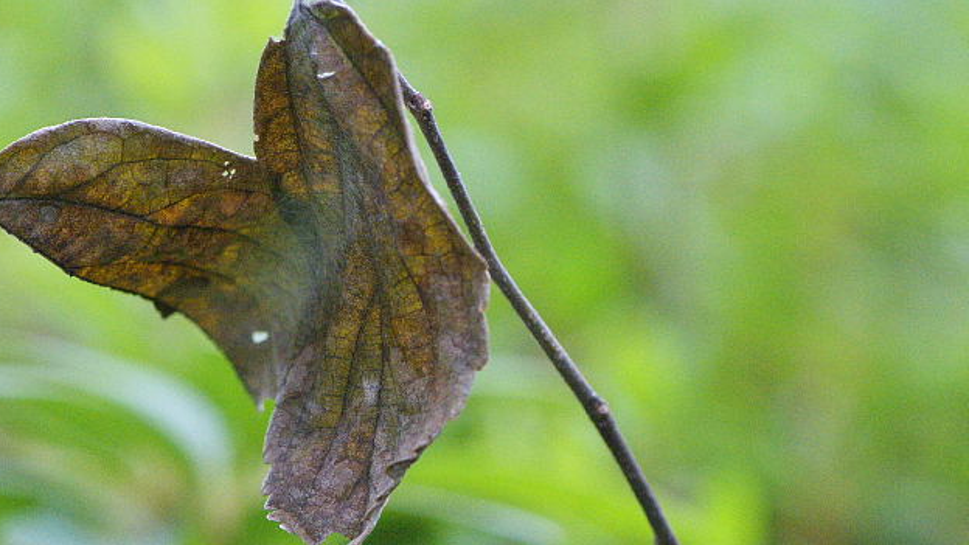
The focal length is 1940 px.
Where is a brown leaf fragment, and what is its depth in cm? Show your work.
Position in the image: (283, 270)
Endpoints: (134, 121), (413, 457)
Span in pixels = √((413 - 134)² + (457 - 121)²) = 437 px
Physical span ≈ 4.8 cm
Depth = focal length · physical span / span in pixels = 1940 · 4.8 / 437 = 21.3 cm
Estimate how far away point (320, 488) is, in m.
0.21
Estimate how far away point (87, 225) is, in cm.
21.8
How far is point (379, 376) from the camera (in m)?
0.21
